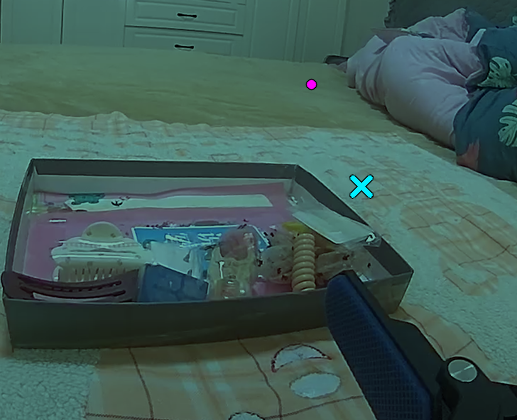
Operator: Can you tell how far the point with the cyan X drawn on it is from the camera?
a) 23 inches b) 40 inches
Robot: a
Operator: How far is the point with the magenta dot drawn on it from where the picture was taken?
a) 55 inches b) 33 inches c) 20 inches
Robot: a
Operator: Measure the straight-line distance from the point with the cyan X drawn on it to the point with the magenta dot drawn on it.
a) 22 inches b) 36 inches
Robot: b
